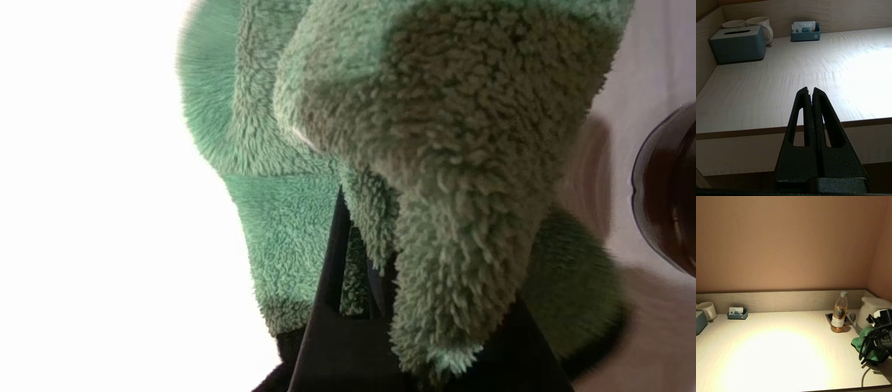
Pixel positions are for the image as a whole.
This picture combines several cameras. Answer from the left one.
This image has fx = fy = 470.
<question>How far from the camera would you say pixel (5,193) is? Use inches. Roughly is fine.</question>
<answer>7 inches</answer>
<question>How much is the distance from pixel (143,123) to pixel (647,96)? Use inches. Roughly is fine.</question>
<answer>7 inches</answer>
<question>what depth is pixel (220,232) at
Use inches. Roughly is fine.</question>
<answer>7 inches</answer>
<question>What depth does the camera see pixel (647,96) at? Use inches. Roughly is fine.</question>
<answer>7 inches</answer>
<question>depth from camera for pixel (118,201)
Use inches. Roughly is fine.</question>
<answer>7 inches</answer>
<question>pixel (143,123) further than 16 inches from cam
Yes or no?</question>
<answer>No</answer>
